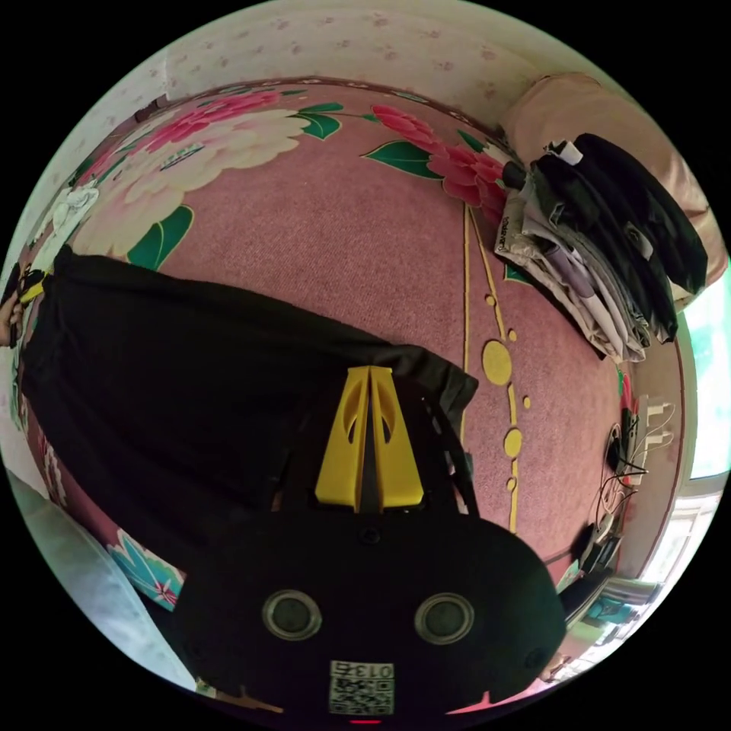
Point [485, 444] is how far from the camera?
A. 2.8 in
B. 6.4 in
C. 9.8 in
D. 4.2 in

C

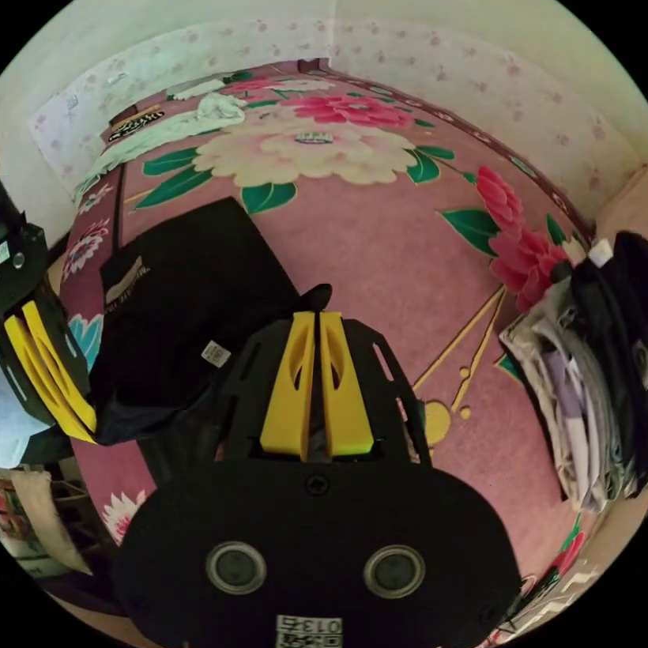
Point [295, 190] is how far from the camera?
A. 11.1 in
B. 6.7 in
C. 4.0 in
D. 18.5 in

D

